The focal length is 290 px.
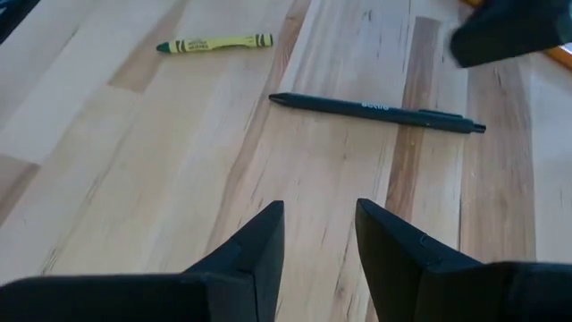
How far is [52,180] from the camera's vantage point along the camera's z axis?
0.186m

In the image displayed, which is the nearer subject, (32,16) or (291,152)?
(291,152)

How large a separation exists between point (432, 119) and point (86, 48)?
26.8 centimetres

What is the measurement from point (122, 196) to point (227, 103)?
92mm

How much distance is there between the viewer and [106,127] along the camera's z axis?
20.1 centimetres

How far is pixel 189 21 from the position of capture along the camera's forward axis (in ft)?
0.786

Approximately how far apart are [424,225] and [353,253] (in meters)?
0.046

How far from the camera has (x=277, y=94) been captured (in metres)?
0.202

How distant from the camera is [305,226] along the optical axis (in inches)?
6.78

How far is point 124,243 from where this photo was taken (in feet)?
0.558

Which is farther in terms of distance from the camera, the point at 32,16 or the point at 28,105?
the point at 32,16

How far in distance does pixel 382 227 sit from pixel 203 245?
12.3 centimetres

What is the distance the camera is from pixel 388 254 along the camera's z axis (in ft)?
0.241

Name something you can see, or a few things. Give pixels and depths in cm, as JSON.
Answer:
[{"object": "black pen", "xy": [375, 113], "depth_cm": 19.5}, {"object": "green-yellow crayon", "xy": [214, 42], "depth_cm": 22.1}]

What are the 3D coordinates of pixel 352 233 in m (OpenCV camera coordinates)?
(0.036, 0.041, 0.170)

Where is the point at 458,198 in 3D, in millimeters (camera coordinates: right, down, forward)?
(103, 21, 177)

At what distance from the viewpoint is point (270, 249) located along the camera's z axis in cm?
7.2
